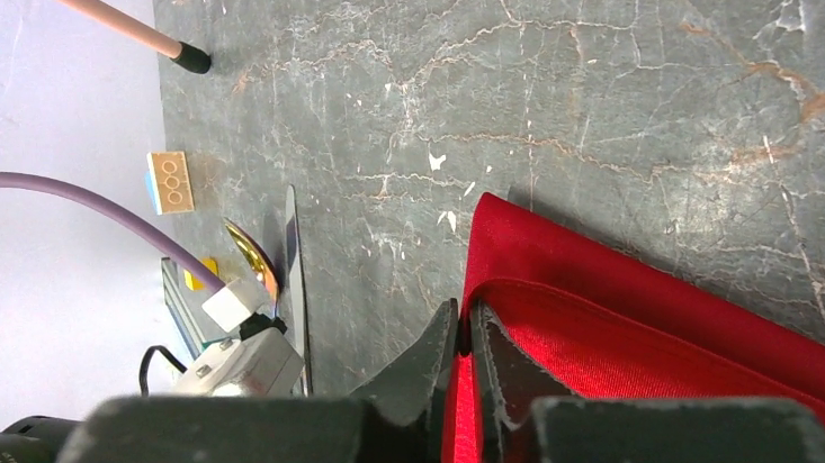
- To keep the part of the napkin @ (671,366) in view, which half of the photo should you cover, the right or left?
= left
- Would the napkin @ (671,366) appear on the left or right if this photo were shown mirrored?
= left
